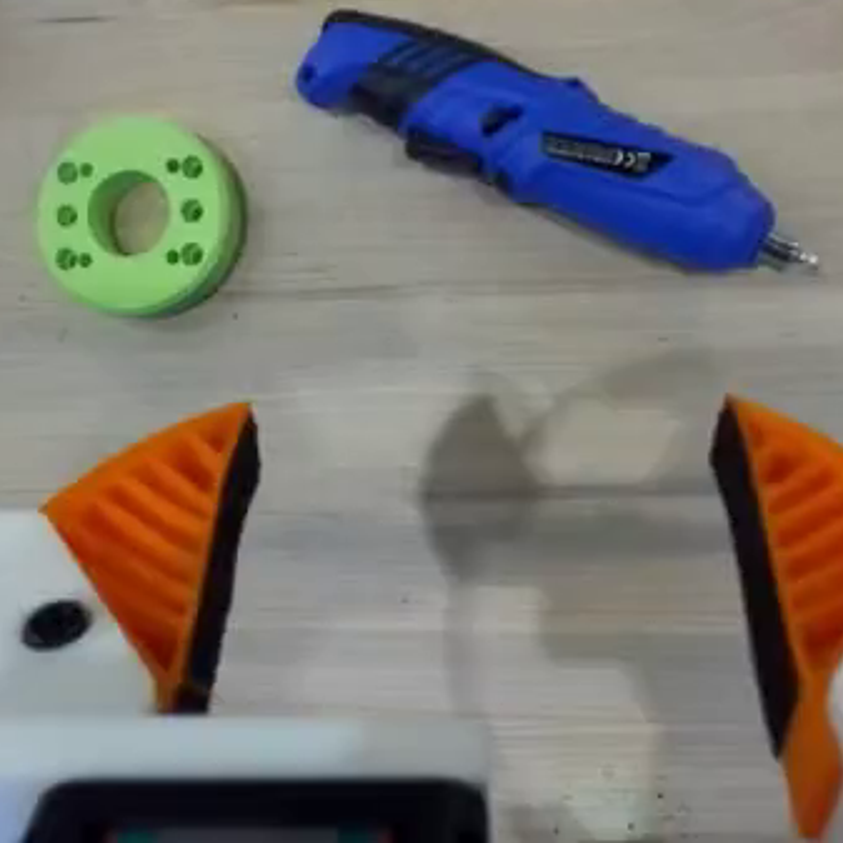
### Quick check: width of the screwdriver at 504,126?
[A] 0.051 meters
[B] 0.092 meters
A

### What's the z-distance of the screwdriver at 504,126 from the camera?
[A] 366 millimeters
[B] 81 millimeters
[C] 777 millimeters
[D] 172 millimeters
A

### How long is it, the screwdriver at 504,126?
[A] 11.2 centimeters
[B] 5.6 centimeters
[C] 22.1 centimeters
C

